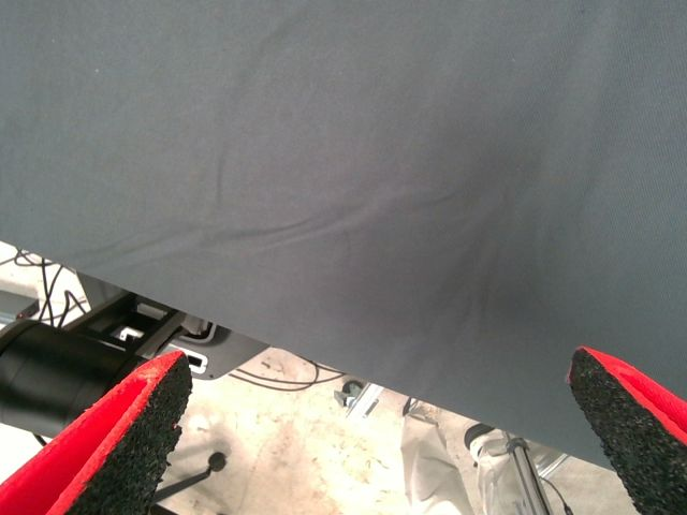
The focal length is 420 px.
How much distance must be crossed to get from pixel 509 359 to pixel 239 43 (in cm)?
23.5

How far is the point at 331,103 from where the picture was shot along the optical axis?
0.665ft

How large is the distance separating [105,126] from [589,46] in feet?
0.782

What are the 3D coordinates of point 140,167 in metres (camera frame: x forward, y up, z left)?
(0.220, 0.052, 0.111)

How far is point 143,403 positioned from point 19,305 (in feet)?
5.081

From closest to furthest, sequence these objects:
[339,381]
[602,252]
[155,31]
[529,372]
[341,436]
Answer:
1. [155,31]
2. [602,252]
3. [529,372]
4. [339,381]
5. [341,436]

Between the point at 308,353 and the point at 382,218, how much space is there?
103 millimetres

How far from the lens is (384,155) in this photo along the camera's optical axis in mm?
212

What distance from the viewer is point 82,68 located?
20.0 cm

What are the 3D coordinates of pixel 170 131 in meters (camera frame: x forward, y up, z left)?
(0.212, 0.069, 0.091)

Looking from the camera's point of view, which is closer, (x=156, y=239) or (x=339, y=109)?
(x=339, y=109)

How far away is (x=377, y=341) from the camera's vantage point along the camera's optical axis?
0.262 meters

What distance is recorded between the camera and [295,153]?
8.43 inches

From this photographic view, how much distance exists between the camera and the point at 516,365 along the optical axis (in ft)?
0.863

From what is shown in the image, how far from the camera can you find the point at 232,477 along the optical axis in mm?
1696

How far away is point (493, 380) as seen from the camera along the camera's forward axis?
0.884ft

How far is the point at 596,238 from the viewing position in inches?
8.87

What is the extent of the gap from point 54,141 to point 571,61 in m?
0.262

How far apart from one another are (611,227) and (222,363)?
0.937 metres

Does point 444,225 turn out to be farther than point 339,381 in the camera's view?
No

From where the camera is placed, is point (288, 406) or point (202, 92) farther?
point (288, 406)

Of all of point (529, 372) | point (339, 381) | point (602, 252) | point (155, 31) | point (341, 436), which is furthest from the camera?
point (341, 436)

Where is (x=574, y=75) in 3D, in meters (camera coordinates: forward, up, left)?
(0.192, 0.089, -0.107)
